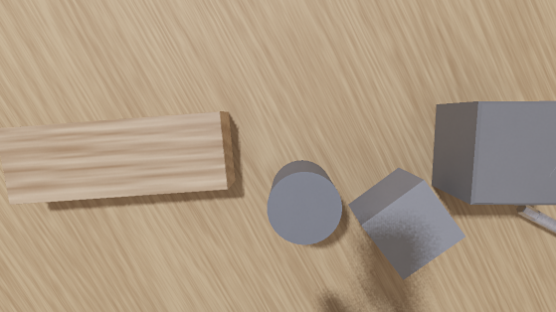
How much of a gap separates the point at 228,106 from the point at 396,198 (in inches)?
4.50

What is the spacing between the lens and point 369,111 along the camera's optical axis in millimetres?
215

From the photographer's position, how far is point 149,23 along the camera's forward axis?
0.214 metres

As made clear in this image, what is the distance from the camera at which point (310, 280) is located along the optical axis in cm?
23.0

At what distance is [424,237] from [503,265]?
0.090 metres

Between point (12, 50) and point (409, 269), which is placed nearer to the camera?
point (409, 269)

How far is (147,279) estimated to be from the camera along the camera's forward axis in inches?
9.22

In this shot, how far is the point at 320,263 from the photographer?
0.749 feet

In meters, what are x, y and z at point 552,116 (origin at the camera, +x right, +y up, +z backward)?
(0.131, 0.019, -0.162)

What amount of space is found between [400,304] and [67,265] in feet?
0.744

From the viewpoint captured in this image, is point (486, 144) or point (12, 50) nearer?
point (486, 144)

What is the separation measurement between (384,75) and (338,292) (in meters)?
0.146

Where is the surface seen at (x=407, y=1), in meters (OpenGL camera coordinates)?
(0.078, 0.092, -0.207)

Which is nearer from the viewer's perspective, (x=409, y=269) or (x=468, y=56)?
(x=409, y=269)

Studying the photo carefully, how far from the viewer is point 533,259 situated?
222mm

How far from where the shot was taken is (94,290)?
237mm

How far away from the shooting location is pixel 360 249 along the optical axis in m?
0.226

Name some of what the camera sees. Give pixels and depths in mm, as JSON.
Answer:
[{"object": "cylinder", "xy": [303, 204], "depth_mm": 177}, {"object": "cube", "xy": [508, 151], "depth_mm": 165}, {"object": "block", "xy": [406, 221], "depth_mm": 179}]
